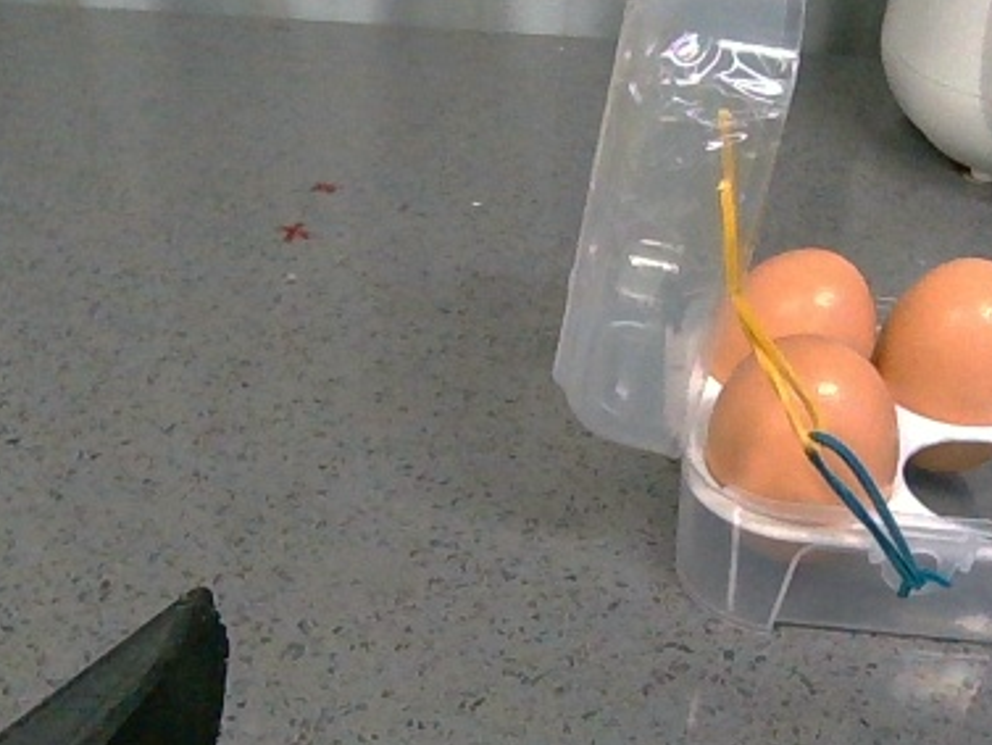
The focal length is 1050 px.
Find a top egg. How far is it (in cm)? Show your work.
Location: (961, 351)
Edge pixels: (945, 422), (985, 261)
Apparent span = sqrt((985 - 945)**2 + (422 - 261)**2) = 166 px
Real span ~ 4.2 cm
Distance from the camera = focal length * real span / apparent span = 1050 * 4.2 / 166 = 26.6 cm
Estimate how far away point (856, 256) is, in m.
0.413
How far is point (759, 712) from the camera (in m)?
0.215
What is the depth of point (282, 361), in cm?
32.2
